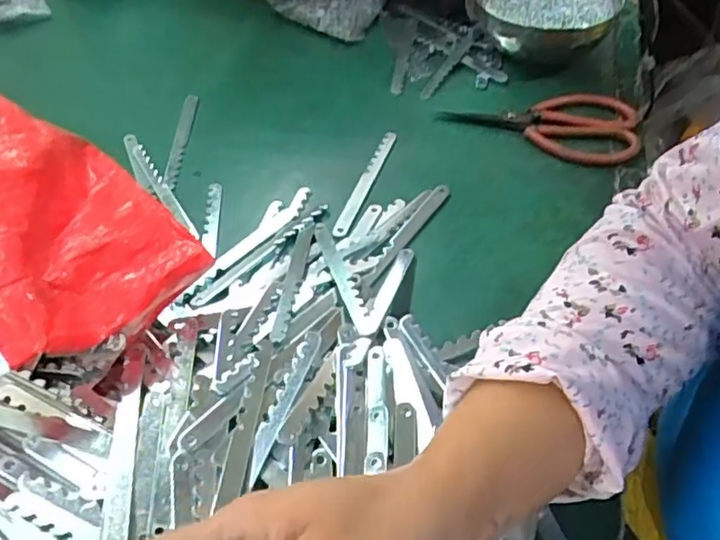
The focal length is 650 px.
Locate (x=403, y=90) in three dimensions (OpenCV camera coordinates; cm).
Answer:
(4.5, -18.5, 66.7)

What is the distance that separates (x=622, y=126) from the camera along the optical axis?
599 mm

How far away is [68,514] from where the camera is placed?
0.355 metres

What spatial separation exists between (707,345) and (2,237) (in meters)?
0.380

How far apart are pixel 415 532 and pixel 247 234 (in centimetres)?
35.5

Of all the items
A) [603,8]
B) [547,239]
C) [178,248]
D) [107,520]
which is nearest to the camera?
[107,520]

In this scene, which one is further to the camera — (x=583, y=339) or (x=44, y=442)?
(x=44, y=442)

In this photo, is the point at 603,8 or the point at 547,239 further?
the point at 603,8

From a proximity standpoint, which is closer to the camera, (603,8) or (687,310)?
(687,310)

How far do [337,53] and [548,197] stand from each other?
28.8 centimetres

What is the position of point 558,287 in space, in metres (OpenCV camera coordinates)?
(0.103, 0.009, 0.335)

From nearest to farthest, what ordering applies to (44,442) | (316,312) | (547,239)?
(44,442)
(316,312)
(547,239)

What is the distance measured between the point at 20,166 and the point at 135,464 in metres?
0.190

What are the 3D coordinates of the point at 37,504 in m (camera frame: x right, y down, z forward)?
(-0.177, 0.129, 0.354)

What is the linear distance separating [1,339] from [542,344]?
0.287 meters

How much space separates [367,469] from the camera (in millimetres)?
367

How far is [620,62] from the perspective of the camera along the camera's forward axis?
71.8cm

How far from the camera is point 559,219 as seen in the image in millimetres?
527

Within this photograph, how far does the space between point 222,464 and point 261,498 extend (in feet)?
0.438

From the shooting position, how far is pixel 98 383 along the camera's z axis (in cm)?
42.0

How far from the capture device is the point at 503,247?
521 millimetres

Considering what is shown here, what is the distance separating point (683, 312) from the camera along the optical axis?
0.314 meters

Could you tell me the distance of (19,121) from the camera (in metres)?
0.415
